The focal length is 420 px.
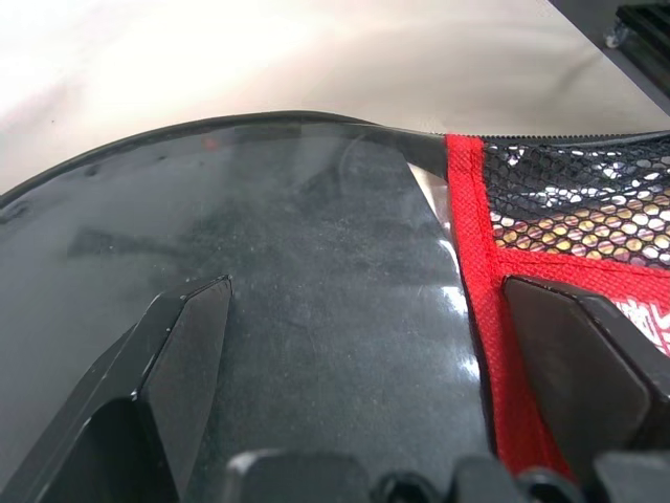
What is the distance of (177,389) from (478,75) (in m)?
0.19

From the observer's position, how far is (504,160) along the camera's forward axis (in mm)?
127

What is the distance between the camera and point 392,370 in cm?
9.6

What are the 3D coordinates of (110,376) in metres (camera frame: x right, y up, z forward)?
(-0.034, -0.018, 0.062)

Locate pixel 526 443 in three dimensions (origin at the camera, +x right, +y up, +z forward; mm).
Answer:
(39, -39, 84)

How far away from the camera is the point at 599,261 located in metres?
0.11

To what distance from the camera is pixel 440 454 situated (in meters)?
0.09

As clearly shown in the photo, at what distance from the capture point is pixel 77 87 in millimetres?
204

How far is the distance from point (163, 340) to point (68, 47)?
0.784ft

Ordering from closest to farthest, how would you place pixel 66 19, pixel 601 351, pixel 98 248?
pixel 601 351
pixel 98 248
pixel 66 19

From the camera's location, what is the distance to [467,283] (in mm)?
107

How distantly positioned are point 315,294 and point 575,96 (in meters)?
0.15

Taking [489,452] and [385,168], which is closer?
[489,452]

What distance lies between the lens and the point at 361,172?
0.437 feet

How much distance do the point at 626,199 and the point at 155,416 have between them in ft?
0.43

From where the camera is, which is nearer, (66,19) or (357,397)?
(357,397)

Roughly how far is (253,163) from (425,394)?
89 millimetres

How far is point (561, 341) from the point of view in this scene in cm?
7.7

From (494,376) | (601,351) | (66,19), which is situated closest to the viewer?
(601,351)

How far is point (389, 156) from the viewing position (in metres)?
0.14

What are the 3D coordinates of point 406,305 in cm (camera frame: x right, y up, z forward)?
(1.8, -1.3, 10.6)
